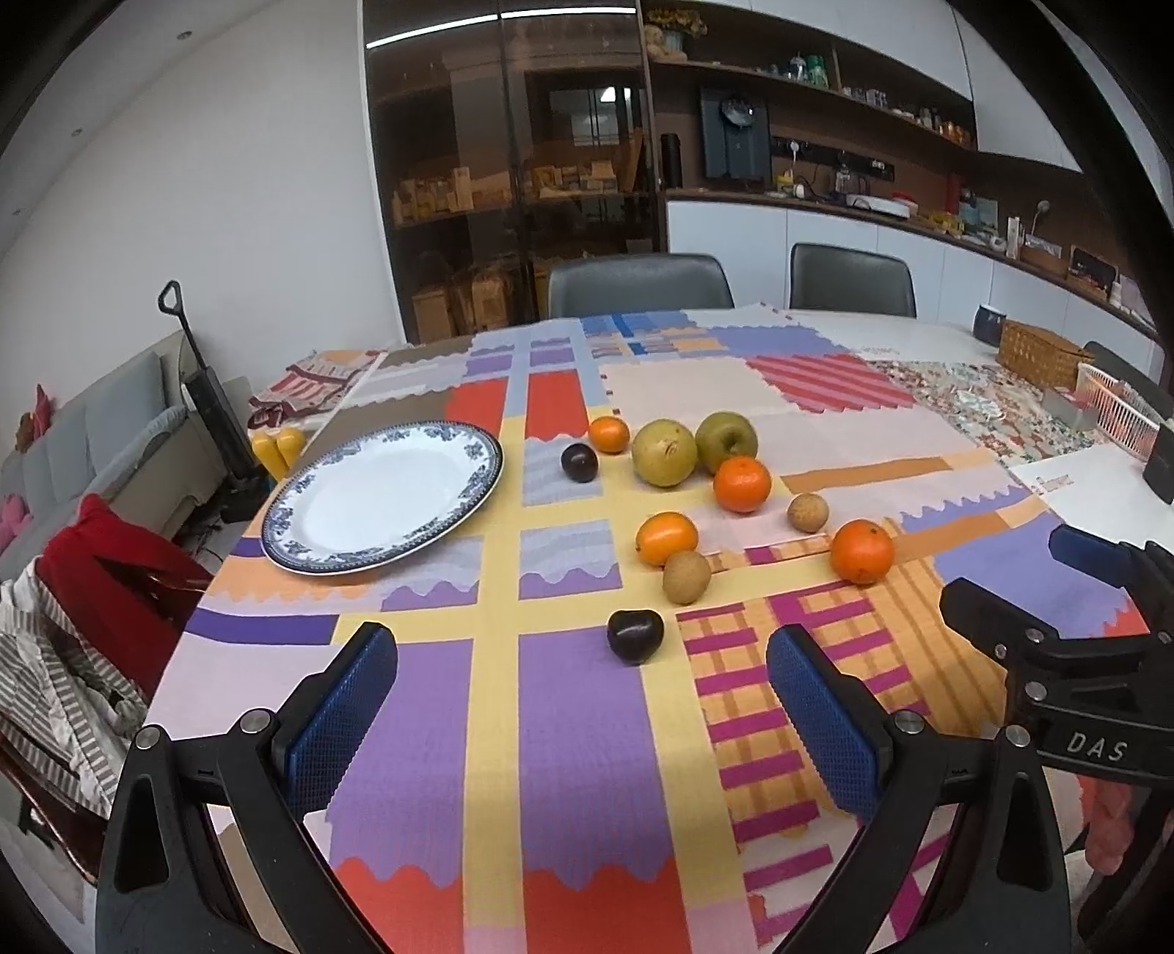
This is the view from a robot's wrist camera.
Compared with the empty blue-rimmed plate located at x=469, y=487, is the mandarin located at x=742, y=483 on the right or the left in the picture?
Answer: Right
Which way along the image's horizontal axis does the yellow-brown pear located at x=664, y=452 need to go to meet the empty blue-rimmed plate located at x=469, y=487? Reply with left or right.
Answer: Left
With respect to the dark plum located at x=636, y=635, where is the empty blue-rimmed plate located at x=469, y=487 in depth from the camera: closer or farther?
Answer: Farther
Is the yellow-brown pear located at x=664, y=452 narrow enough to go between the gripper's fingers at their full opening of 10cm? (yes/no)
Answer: Yes
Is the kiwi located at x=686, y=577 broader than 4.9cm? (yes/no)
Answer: No
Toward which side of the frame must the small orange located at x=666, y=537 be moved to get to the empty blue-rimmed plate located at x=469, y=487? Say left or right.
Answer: Left
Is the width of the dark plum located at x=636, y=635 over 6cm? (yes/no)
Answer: No
